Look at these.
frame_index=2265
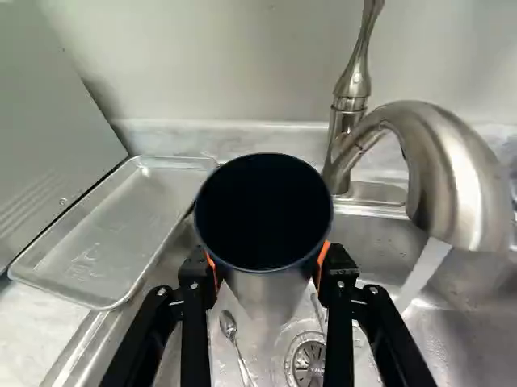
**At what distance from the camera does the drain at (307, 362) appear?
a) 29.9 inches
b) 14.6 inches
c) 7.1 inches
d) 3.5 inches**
b

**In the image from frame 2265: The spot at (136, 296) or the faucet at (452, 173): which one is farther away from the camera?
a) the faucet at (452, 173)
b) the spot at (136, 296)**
b

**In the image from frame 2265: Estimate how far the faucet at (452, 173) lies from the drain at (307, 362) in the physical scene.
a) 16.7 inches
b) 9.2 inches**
a

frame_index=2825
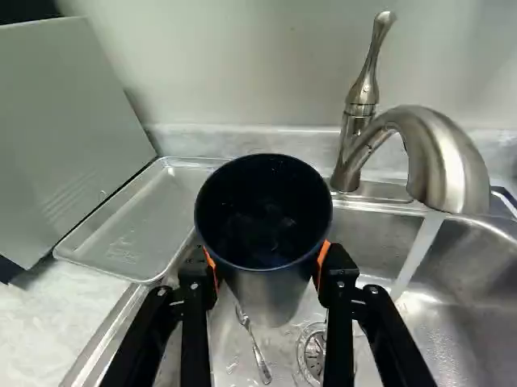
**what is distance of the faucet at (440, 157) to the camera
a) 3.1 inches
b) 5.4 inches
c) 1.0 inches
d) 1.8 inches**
b

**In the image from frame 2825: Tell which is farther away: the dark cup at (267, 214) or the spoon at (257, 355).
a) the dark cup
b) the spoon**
b

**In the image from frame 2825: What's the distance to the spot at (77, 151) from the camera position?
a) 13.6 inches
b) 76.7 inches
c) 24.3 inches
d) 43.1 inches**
a

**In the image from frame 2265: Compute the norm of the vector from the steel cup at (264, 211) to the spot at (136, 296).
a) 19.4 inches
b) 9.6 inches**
b

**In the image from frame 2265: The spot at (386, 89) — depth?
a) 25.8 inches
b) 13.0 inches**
b

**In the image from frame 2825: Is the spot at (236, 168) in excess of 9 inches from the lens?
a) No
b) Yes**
a

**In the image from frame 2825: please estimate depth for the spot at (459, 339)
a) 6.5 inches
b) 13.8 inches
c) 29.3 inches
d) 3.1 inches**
b

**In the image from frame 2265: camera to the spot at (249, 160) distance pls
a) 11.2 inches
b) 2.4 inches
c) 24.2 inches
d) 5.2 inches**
d

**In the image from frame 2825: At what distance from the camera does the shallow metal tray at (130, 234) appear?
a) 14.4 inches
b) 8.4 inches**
a

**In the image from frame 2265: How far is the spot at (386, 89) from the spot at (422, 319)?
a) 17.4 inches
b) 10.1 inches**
a

